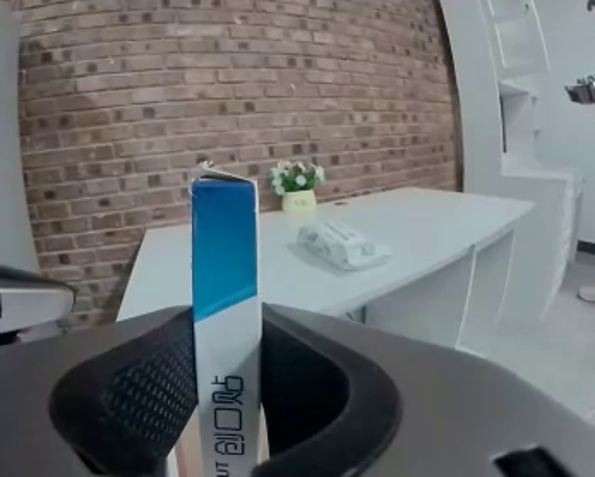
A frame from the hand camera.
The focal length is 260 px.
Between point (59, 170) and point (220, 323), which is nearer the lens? point (220, 323)
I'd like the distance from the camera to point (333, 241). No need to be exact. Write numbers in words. fifty-one centimetres
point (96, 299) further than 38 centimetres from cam yes
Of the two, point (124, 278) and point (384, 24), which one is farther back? point (384, 24)
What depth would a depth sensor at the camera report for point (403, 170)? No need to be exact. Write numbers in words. one hundred twenty-nine centimetres
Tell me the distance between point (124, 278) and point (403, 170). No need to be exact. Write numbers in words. one hundred thirty-three centimetres
